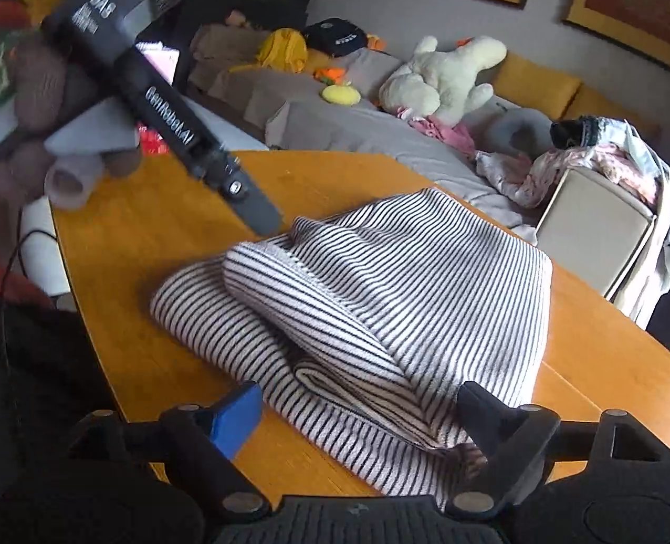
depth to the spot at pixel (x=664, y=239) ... 74.7 cm
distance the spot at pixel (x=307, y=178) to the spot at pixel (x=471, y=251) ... 22.4 cm
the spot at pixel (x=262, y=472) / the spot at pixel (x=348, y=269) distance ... 12.6 cm
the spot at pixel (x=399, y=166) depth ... 62.4 cm
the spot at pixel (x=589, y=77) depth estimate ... 128.1 cm
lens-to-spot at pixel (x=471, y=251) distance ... 30.7 cm
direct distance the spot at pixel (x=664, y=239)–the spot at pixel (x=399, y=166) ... 75.4 cm
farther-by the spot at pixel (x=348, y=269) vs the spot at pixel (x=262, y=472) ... 8.3 cm
